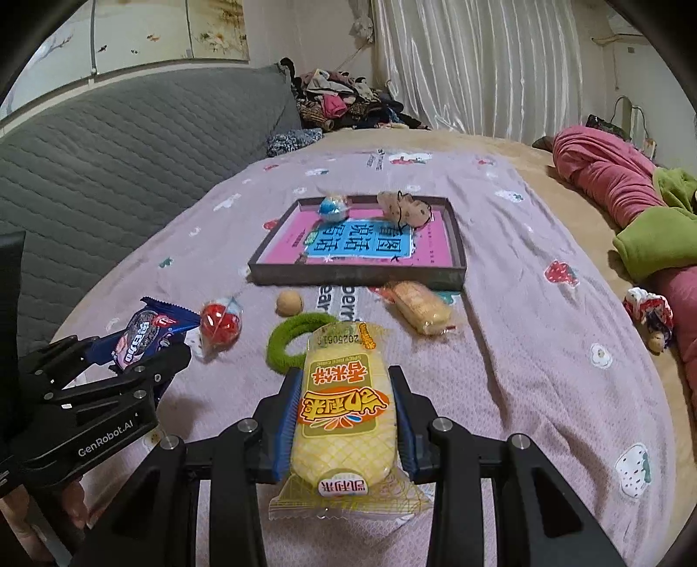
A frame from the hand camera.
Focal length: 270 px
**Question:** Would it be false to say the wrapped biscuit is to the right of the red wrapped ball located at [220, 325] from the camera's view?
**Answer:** no

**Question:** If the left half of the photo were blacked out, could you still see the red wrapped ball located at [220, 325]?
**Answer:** no

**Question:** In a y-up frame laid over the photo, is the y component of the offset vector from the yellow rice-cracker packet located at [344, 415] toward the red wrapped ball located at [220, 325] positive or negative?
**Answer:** positive

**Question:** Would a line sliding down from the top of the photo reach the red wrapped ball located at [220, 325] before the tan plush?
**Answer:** no

